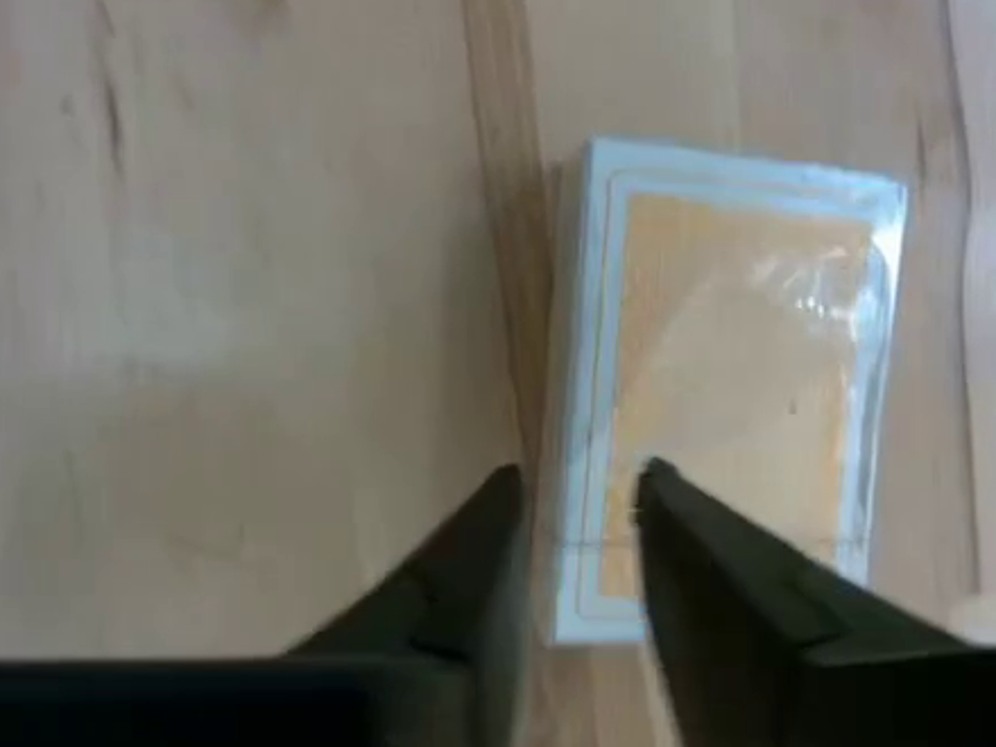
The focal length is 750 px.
Query: In order to align with the card pack @ (734,374), should the arm translate left or right?
Result: right
Query: how far ahead of the gripper tips is the card pack @ (734,374) along its axis
Answer in cm.
Result: ~3.8 cm
Query: Determine the vertical component, in the gripper camera image, of the card pack @ (734,374)'s offset from the gripper's pointing line. Answer in cm.
Result: up 0.7 cm
